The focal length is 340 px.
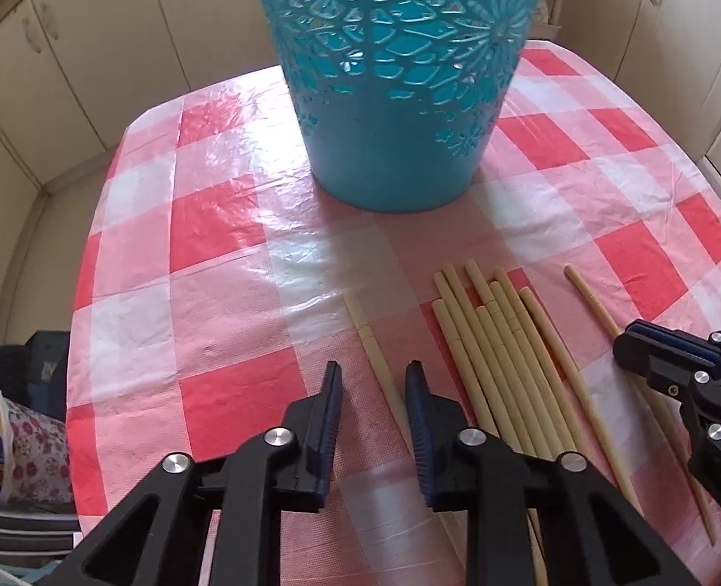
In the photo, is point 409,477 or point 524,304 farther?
point 524,304

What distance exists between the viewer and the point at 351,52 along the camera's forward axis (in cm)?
9.0

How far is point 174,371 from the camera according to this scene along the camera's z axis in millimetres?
134

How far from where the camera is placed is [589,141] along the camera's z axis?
0.645 ft

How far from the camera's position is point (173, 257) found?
0.162m

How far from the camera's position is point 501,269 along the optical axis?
0.492 feet

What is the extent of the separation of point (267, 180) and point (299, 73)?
82 millimetres

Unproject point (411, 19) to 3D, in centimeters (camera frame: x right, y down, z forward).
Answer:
(1.4, -8.0, 7.5)

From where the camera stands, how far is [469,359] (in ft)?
0.433

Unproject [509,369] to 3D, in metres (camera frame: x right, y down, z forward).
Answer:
(0.061, 0.031, 0.128)

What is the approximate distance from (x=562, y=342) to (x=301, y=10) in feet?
0.540

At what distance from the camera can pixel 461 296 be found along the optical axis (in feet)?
0.474

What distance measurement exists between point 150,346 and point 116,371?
0.025 metres

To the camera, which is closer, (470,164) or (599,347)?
(599,347)

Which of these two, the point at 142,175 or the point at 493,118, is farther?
the point at 142,175

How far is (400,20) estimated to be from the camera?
0.076 meters

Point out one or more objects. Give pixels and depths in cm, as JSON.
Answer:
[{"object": "red-and-white checked tablecloth", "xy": [217, 214], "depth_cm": 17.4}, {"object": "tall turquoise cut-out basket", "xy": [394, 92], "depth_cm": 10.3}]

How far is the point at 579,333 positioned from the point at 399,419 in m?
0.091
